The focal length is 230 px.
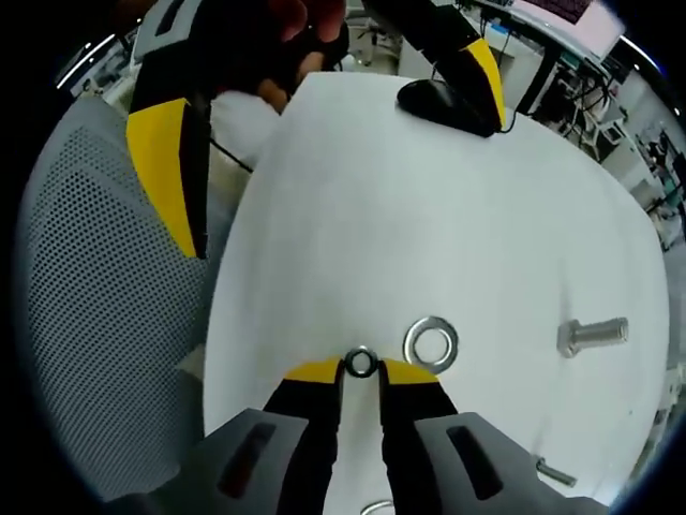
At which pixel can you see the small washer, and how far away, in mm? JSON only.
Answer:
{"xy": [361, 364], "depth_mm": 123}

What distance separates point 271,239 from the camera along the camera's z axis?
14.8cm

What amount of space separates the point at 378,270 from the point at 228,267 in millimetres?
102

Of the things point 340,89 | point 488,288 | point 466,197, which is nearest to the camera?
point 488,288

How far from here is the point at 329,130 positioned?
18.3 cm

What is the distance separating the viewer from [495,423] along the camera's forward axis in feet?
0.34

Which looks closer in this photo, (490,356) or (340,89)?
(490,356)

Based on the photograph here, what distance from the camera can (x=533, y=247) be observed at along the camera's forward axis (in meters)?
0.15

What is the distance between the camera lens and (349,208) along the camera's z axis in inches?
6.12

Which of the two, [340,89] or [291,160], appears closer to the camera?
[291,160]

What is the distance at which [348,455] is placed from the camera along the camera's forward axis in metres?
0.10

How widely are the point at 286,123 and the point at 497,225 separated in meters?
0.21

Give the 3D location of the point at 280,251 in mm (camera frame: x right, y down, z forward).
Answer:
(-47, -7, 145)

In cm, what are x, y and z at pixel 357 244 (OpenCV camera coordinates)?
(0.4, -1.2, 14.7)

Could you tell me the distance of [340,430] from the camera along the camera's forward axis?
10.9 centimetres

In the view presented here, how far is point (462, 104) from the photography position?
17.0 cm

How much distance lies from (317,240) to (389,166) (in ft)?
0.27

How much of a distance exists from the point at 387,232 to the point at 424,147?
0.315 feet
